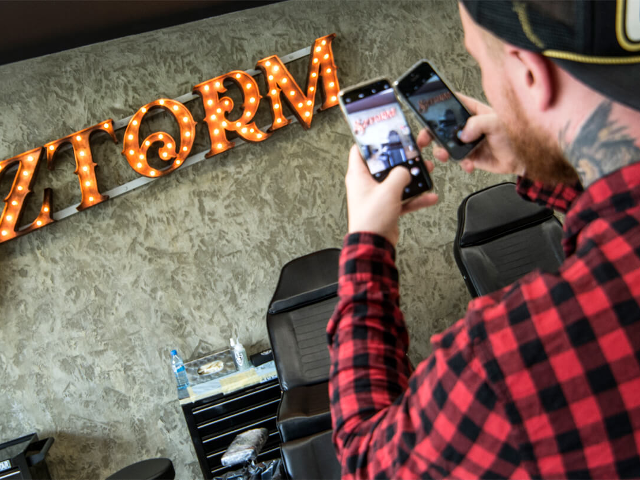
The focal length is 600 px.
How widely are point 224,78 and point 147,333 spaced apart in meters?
1.66

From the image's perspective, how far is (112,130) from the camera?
11.7ft

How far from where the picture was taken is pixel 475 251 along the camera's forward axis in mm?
3052

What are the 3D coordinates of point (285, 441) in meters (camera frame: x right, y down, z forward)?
(-0.15, 0.90, 2.67)

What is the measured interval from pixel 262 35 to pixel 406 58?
0.98 m

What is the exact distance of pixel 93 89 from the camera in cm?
364

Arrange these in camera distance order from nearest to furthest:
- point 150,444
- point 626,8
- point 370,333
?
point 626,8
point 370,333
point 150,444

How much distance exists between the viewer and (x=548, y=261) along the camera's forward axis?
3.03 meters

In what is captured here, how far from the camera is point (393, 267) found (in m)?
0.78

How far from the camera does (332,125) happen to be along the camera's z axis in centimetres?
393

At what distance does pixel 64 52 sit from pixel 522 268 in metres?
2.95

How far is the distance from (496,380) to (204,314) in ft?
11.1

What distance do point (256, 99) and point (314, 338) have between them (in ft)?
5.03

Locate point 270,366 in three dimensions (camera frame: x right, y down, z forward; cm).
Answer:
(-30, 76, 357)

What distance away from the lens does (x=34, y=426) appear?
12.0ft

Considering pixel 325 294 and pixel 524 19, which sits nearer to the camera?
pixel 524 19

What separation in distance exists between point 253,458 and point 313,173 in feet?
6.92

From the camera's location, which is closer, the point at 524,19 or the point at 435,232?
the point at 524,19

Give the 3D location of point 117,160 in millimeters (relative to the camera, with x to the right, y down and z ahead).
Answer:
(-1256, -494, 3687)

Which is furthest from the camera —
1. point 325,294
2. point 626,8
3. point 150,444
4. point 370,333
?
point 150,444

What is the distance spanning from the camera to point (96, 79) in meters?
3.65

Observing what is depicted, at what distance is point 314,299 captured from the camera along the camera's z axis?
10.5ft
